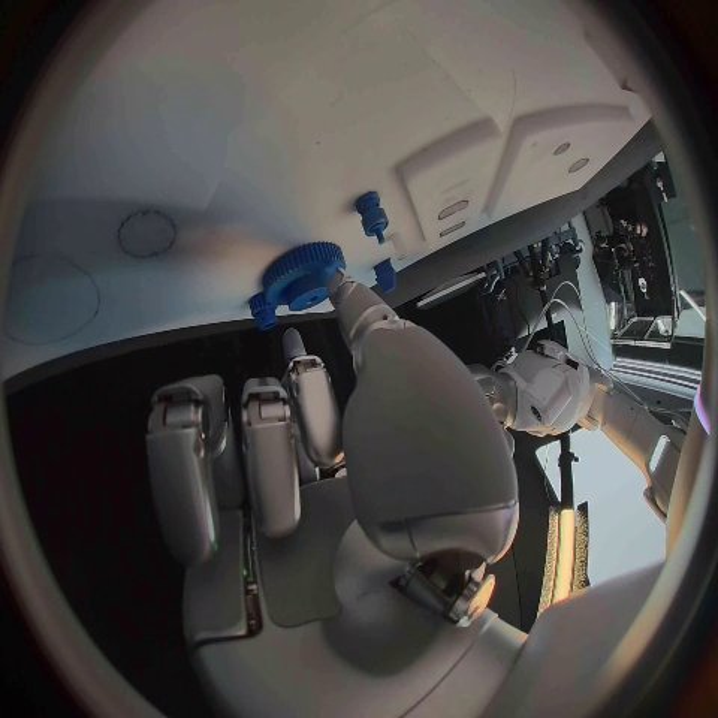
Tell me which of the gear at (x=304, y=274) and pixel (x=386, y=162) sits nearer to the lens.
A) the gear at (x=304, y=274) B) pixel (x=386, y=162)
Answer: B
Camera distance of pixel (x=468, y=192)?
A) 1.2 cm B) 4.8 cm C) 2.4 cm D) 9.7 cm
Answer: D
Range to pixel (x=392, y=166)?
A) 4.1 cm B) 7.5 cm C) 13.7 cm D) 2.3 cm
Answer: B
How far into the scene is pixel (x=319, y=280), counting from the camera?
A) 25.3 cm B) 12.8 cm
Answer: B
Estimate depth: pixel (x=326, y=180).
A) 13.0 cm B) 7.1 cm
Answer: B
